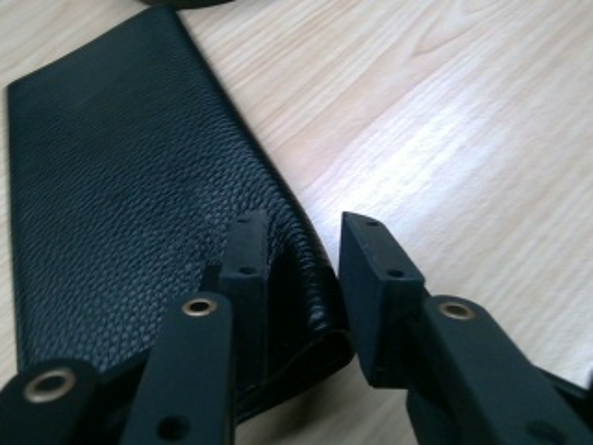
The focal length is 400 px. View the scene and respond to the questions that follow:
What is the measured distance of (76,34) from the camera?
23.4 centimetres

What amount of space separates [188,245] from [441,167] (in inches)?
3.48

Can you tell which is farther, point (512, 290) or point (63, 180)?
point (63, 180)

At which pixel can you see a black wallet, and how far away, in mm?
(123, 195), 141 mm

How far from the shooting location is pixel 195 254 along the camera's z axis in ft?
0.366

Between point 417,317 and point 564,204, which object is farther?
point 564,204

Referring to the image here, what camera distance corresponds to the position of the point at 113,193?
0.470ft

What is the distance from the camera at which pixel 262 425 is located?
0.331ft

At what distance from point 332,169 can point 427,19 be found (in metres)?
0.088

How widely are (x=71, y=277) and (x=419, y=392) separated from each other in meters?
0.107

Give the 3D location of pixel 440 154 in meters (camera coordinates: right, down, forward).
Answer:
(0.049, -0.023, 0.143)

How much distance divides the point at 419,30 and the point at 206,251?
137 millimetres

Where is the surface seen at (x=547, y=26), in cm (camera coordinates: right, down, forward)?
(9.8, -7.6, 16.4)

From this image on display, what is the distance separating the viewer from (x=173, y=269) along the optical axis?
11.1cm

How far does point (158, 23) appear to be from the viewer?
208 millimetres

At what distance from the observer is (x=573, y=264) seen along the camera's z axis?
117 millimetres

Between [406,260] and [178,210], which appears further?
[178,210]

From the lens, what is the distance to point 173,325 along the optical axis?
6.4cm
